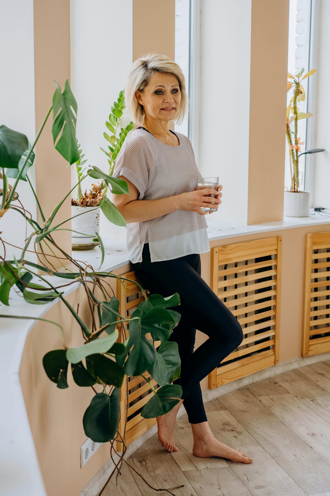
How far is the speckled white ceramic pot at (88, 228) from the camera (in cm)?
179.9
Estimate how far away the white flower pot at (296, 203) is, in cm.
279.3
